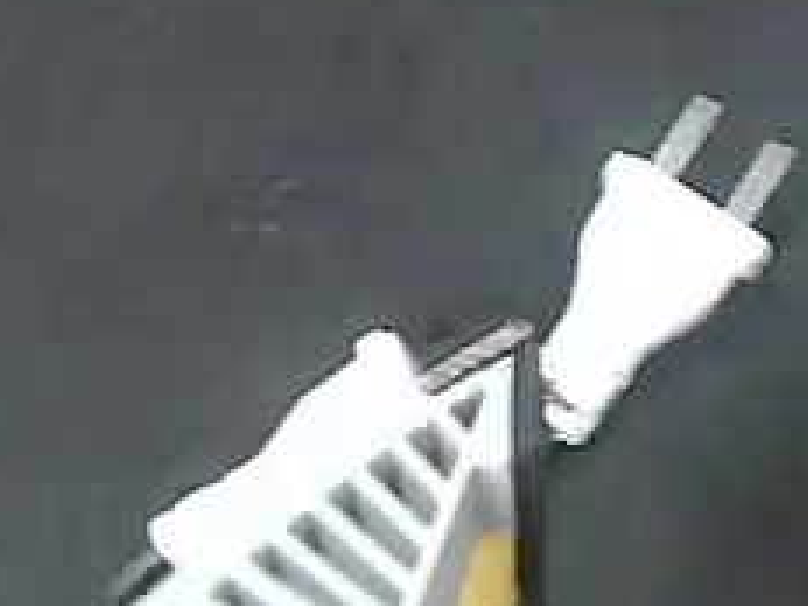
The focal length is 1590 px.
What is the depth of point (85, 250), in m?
0.227
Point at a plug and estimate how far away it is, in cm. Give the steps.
Pixel: (662, 253)
Edge pixels: (592, 206), (701, 320)
Size in the image = √((701 − 592)² + (320 − 206)²) = 158 px
Physical size ≈ 2.2 cm
Distance from the camera = focal length × physical size / size in the image = 1590 × 2.2 / 158 = 22.1 cm
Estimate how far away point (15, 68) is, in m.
0.236
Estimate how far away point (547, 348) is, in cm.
22.2
